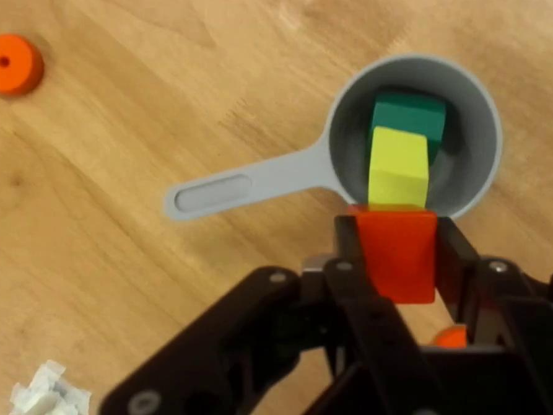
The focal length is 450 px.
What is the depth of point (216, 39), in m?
0.284
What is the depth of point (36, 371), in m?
0.286
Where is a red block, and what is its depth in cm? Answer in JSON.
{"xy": [398, 257], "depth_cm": 16.0}
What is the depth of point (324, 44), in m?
0.282
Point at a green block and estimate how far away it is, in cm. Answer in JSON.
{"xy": [409, 116], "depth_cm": 23.8}
